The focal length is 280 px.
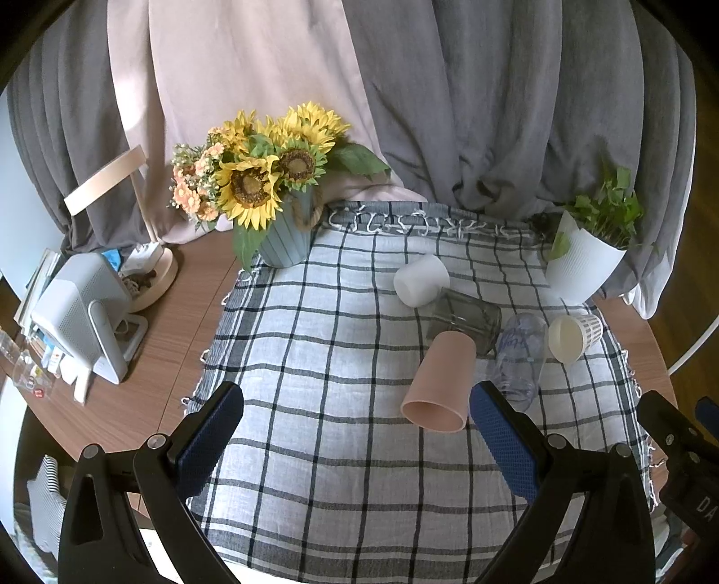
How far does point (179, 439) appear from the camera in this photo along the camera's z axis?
6.5 centimetres

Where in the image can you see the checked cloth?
(315,351)

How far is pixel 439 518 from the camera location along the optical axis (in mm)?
224

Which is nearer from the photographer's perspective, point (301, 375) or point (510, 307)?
point (301, 375)

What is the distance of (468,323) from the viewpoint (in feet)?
1.10

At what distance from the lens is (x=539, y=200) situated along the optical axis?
19.44 inches

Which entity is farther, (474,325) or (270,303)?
(270,303)

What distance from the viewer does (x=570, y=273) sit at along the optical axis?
0.38 meters

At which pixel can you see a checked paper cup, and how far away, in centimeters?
(573, 337), 30.6 centimeters

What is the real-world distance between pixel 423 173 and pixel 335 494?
56.3cm

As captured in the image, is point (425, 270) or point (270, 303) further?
point (270, 303)

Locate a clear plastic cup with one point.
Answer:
(521, 355)

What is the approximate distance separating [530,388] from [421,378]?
0.18 metres

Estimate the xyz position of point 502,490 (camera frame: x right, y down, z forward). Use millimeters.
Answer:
(170, 216, 235)

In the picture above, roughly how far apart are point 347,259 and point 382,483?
1.214 ft

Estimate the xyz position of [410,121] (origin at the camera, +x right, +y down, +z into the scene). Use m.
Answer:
(0.093, -0.314, 0.391)

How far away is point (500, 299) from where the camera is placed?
42.4 centimetres

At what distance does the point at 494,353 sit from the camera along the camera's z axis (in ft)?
1.18

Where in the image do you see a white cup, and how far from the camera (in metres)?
(420, 281), 0.382 metres

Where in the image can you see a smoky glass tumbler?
[468, 317]

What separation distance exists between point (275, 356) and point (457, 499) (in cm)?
29.8

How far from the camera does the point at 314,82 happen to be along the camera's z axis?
34.0 cm

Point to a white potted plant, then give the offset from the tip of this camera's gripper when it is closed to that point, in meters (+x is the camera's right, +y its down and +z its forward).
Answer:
[589,252], offset (0.376, -0.120, 0.190)
